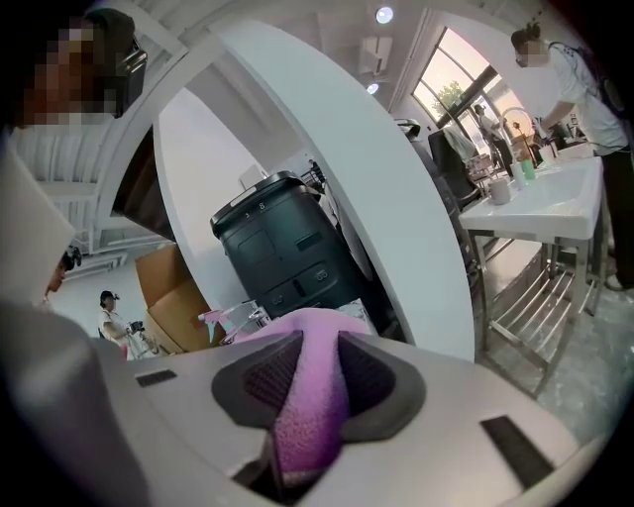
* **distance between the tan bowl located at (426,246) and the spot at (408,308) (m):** Not visible.
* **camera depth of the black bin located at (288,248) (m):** 0.62
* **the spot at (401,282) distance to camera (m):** 0.33
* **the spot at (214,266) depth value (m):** 0.74
